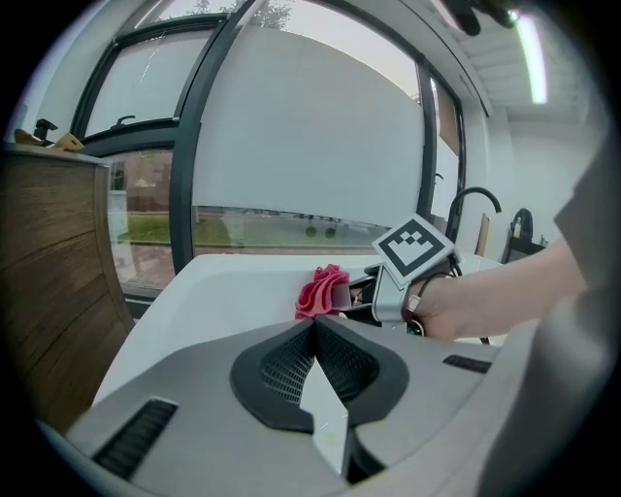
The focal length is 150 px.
- camera-to-spot at [433, 173] distance: 37.6 inches
- camera-to-spot at [291, 166] distance: 25.9 inches
- camera-to-spot at [301, 203] distance: 28.8 inches
